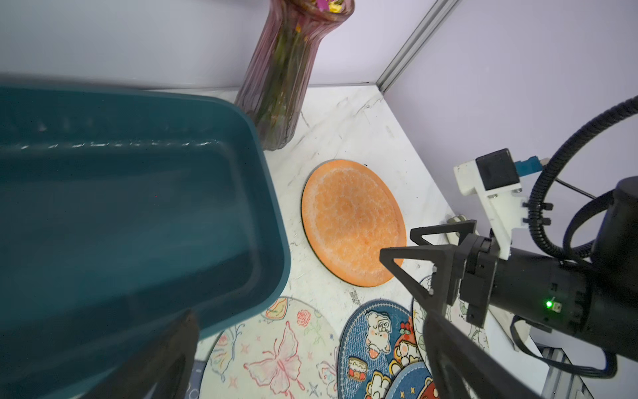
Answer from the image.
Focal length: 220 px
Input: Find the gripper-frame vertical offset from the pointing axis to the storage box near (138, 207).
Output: 4cm down
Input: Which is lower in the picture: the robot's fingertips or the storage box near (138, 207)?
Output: the robot's fingertips
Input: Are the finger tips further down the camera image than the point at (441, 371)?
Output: no
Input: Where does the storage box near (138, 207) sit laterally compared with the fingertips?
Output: 21cm left
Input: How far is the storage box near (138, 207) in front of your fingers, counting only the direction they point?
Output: 16cm
